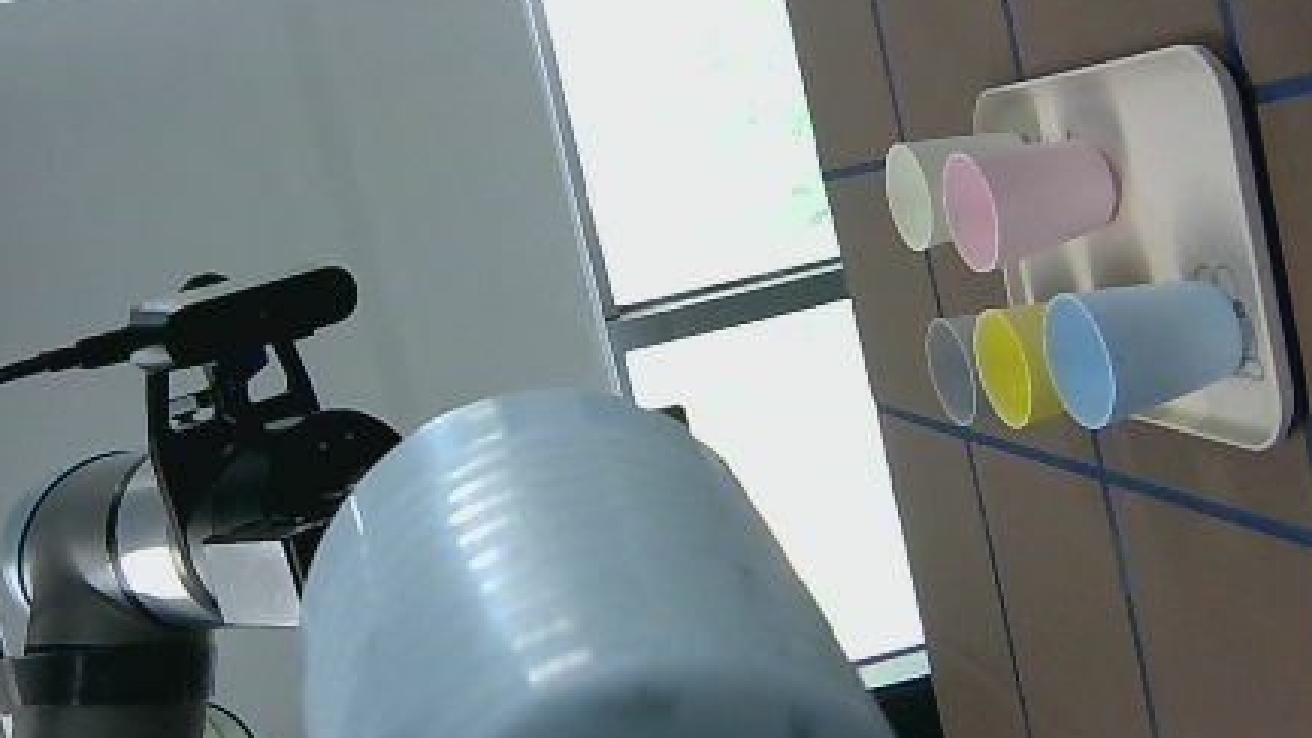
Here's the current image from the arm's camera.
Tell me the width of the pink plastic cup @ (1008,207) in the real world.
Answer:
around 6.4 cm
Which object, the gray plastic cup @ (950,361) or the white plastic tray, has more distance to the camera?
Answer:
the gray plastic cup
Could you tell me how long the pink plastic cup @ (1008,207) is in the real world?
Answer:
around 10.0 cm
